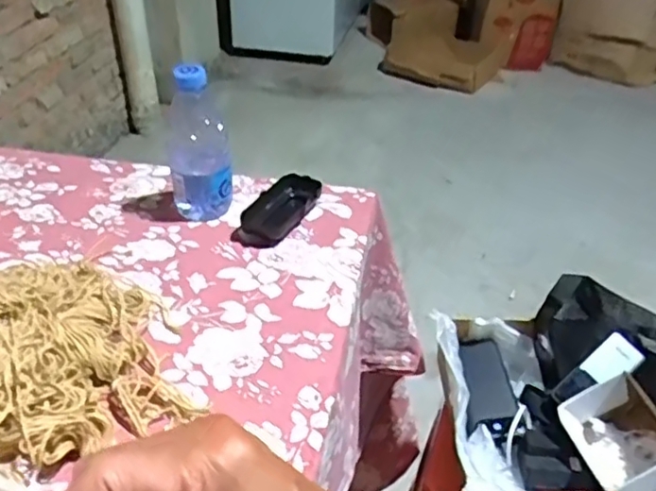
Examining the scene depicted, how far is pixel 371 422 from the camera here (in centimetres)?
101.0

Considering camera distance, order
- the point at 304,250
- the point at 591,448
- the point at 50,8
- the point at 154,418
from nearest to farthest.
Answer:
1. the point at 154,418
2. the point at 304,250
3. the point at 591,448
4. the point at 50,8

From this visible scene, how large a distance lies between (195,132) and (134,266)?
0.496 feet

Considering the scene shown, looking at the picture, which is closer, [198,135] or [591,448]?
[198,135]

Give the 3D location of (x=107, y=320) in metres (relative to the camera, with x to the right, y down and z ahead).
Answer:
(-0.188, 0.064, 0.534)

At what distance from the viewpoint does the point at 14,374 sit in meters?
0.455

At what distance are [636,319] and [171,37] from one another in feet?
7.703

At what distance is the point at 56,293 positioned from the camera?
538 mm

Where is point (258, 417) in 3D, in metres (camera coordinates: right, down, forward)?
(-0.053, 0.131, 0.476)

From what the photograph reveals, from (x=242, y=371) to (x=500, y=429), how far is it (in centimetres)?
40.7

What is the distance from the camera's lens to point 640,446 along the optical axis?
71.3 cm

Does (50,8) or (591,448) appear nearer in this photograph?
(591,448)

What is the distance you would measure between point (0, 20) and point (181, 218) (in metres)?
1.446

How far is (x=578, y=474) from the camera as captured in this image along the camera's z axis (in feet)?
2.266

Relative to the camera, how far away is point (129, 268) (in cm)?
61.8

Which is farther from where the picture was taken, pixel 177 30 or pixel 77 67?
pixel 177 30

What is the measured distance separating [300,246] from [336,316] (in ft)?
0.366

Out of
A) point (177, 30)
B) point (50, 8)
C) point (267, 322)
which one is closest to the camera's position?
point (267, 322)

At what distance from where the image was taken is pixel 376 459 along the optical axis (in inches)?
41.27

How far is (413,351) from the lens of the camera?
0.864 meters

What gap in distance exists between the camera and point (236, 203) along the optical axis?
2.375ft

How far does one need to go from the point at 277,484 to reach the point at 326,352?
290 millimetres

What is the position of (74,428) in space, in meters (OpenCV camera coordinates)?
(-0.174, 0.125, 0.429)
